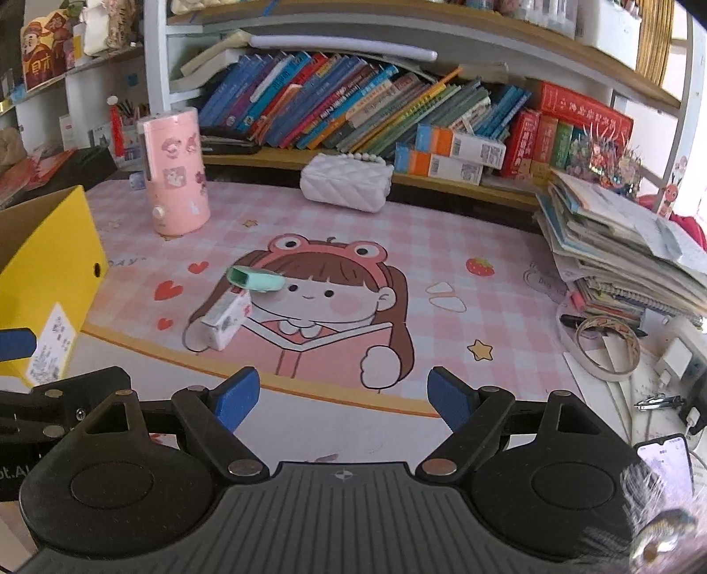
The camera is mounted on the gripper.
What depth would a depth sensor at the camera report for the spot at pixel <476, 277>? Answer: ~14.3 in
Where along the depth axis is the spot at pixel <592, 477>, counting from the camera? Answer: ~1.7 in
I'd like the distance from the camera to the spot at pixel <195, 227>. Answer: ~16.0 in
Give me the depth of the spot at pixel <381, 376>. Answer: ~10.0 in
With the spot at pixel <348, 449> as zero, what's the depth of the spot at pixel <309, 23>? Answer: ~9.6 in
